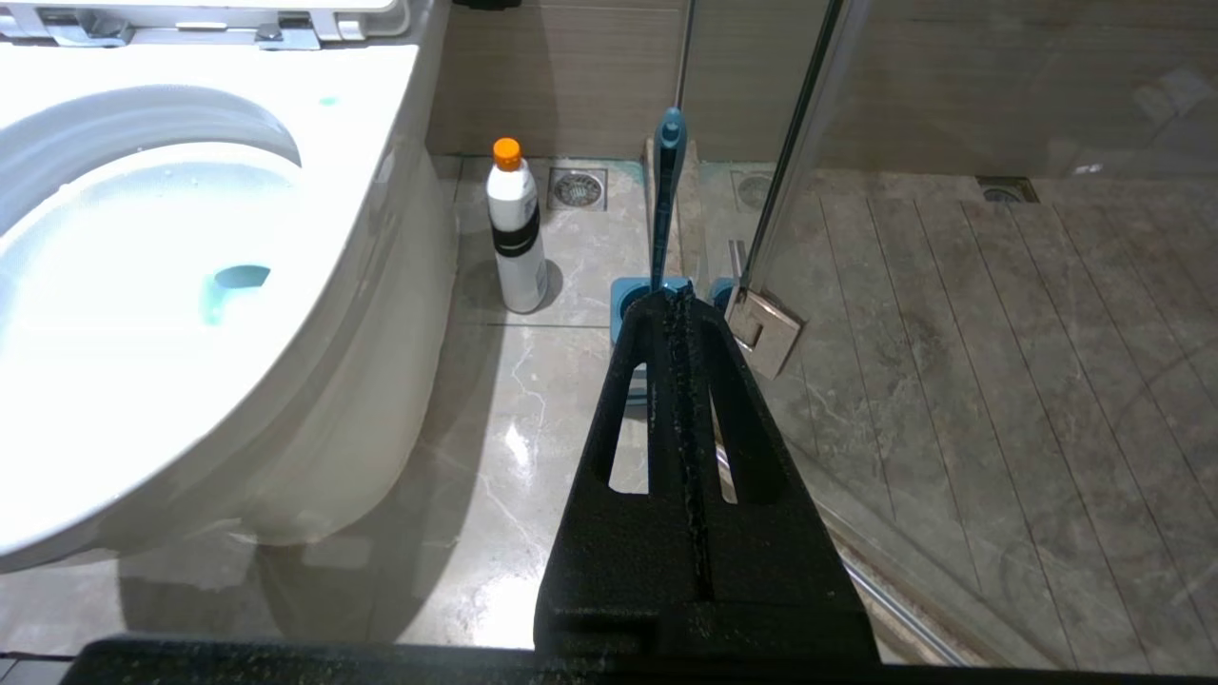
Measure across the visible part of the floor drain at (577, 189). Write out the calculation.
Actual span ≈ 7.8 cm
Opposite edges: (551, 189), (603, 189)
Span in pixels = 603 − 551 = 52 px
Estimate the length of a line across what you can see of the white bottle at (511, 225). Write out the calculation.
Actual span ≈ 5.4 cm
Opposite edges: (492, 228), (539, 222)
Span in pixels = √((539 − 492)² + (228 − 222)²) = 47 px
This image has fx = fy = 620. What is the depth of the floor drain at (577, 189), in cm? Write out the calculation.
Depth = focal length × actual span / span in pixels = 620 × 7.8 / 52 = 93.0 cm
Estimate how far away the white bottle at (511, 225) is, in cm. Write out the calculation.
Depth = focal length × actual span / span in pixels = 620 × 5.4 / 47 = 71.2 cm
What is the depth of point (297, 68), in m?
0.56
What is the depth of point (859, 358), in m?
0.46
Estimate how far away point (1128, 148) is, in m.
0.28
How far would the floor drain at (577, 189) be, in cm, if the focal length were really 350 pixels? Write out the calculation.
Depth = focal length × actual span / span in pixels = 350 × 7.8 / 52 = 52.5 cm
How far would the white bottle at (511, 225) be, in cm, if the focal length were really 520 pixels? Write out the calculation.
Depth = focal length × actual span / span in pixels = 520 × 5.4 / 47 = 59.7 cm
